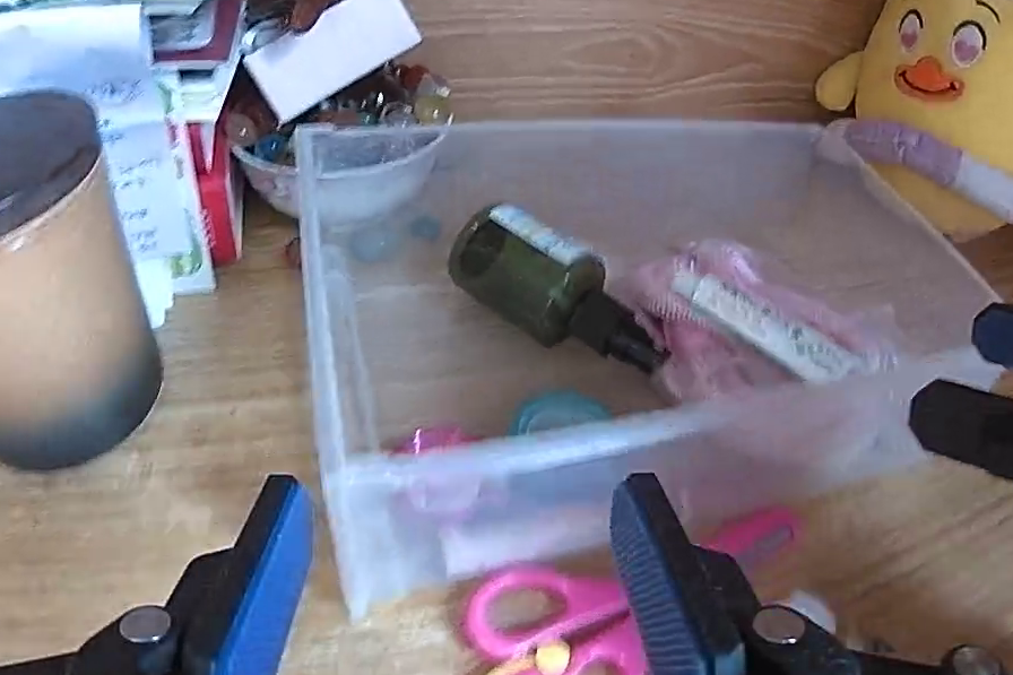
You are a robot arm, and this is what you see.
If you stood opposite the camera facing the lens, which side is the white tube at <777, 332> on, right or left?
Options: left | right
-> left
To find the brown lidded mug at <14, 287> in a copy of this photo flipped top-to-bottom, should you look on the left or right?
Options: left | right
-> left
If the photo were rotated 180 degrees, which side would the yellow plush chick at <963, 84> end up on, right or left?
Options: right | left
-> left
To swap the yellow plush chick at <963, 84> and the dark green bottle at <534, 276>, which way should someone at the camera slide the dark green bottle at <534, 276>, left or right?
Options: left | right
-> right
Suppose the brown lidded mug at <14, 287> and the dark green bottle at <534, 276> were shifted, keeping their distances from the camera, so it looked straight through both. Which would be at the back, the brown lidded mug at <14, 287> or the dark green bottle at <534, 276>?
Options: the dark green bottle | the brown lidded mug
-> the dark green bottle
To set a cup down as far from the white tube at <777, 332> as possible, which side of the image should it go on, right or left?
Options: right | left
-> left
